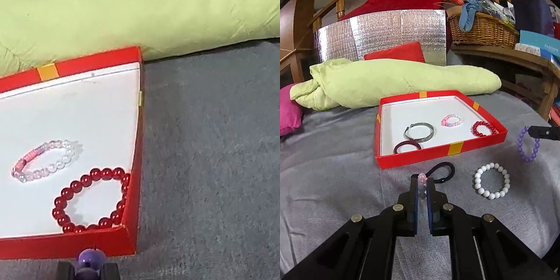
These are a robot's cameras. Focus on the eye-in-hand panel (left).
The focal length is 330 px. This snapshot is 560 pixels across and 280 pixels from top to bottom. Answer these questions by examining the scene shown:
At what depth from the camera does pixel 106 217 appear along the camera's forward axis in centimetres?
21.9

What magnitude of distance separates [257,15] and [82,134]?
0.846 feet

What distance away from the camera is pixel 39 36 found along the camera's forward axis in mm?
393

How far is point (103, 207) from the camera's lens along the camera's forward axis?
0.235m

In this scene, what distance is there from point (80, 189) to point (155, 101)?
0.456ft

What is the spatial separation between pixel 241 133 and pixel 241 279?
138 millimetres

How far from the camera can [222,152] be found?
0.875 ft

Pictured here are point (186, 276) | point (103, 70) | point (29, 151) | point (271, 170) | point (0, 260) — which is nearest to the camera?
point (186, 276)

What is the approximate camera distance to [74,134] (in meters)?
0.317

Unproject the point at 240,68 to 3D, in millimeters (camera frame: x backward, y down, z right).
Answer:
(-368, -86, 119)

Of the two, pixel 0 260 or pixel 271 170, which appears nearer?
pixel 0 260

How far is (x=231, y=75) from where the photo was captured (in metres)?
0.360

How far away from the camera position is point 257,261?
0.183 metres

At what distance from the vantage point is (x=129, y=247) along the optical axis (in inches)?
7.82

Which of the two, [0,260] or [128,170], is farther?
[128,170]

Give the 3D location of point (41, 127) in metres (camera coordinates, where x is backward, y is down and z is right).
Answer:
(-0.344, -0.015, -0.106)

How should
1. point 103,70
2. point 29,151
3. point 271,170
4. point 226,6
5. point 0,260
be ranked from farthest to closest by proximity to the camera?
point 103,70 > point 226,6 > point 29,151 > point 271,170 > point 0,260

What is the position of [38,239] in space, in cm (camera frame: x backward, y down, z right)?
(-19.4, 6.3, -6.4)

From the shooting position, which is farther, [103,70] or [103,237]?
[103,70]

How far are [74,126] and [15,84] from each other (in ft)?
0.499

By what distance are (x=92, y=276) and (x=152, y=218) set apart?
114 millimetres

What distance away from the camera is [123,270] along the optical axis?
196 millimetres

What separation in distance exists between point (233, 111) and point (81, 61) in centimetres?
20.2
